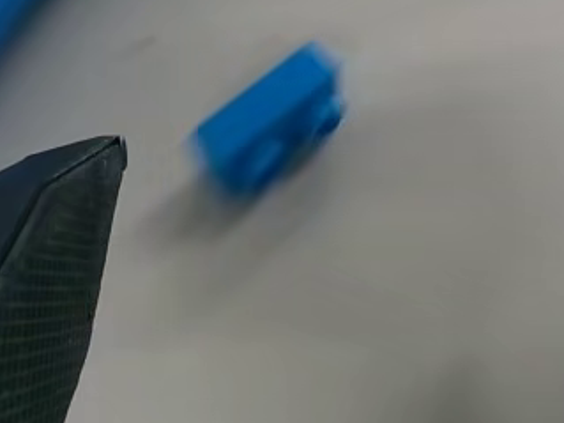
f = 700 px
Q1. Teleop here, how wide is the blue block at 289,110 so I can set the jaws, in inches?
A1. 0.7in

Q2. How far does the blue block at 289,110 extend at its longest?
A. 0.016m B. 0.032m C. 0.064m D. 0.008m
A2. B. 0.032m

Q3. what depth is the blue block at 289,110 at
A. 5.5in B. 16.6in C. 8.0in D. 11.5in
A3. A. 5.5in

